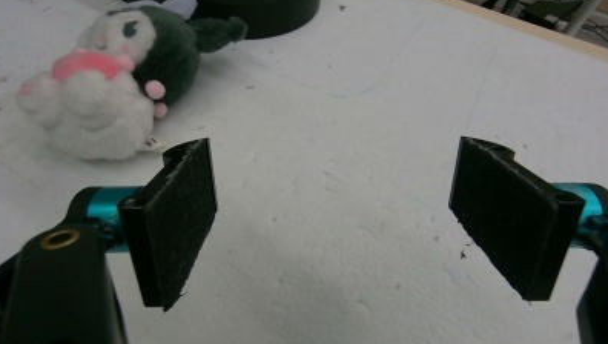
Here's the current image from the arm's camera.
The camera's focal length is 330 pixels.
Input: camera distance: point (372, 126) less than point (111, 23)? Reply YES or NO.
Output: NO.
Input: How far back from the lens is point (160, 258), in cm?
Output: 7.4 cm.
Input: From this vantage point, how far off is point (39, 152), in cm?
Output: 19.0 cm.
